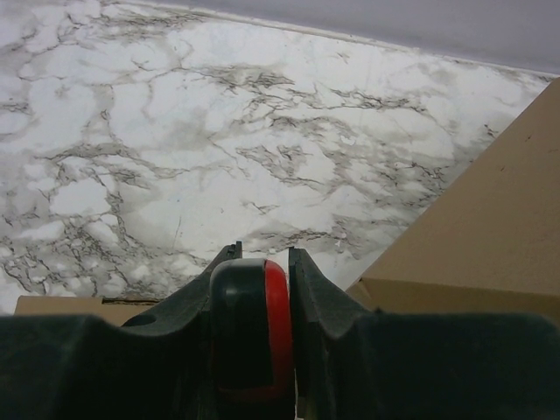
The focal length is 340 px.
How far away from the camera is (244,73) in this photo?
1.235 ft

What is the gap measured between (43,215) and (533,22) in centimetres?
51.9

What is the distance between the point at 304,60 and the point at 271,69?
38 mm

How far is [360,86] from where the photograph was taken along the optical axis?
1.215 ft

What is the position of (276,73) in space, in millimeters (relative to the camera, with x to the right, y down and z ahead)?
(-7, -152, 376)

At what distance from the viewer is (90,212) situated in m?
0.32

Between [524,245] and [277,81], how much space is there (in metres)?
0.31

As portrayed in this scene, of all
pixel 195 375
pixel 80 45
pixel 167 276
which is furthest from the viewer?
pixel 80 45

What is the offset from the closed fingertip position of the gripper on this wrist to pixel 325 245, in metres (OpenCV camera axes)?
(0.045, 0.010, 0.163)

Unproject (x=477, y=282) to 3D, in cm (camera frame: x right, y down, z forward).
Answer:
(7.5, 2.7, 13.1)

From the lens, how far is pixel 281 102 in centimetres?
36.4

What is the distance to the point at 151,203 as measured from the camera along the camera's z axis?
0.33m

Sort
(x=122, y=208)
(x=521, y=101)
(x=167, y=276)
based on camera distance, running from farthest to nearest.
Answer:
(x=521, y=101) > (x=122, y=208) > (x=167, y=276)

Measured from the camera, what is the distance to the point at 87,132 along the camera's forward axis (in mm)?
353

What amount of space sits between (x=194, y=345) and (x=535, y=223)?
13.8 cm

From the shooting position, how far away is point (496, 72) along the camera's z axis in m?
0.38

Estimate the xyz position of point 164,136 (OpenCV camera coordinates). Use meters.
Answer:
(-0.121, -0.078, 0.351)

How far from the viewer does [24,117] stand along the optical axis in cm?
36.0

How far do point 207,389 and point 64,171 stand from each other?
0.34m

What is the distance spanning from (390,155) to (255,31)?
0.705 feet

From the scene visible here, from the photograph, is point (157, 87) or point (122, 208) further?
point (157, 87)

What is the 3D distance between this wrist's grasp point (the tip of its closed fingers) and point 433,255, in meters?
0.09

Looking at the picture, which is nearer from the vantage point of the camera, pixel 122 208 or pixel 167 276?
pixel 167 276

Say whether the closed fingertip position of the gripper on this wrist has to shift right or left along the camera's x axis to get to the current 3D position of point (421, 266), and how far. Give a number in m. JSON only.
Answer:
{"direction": "right", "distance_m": 0.080}

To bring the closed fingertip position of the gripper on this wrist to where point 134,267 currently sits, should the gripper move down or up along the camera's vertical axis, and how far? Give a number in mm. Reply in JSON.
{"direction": "down", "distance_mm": 30}

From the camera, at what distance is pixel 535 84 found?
370 millimetres

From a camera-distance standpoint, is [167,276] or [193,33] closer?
[167,276]
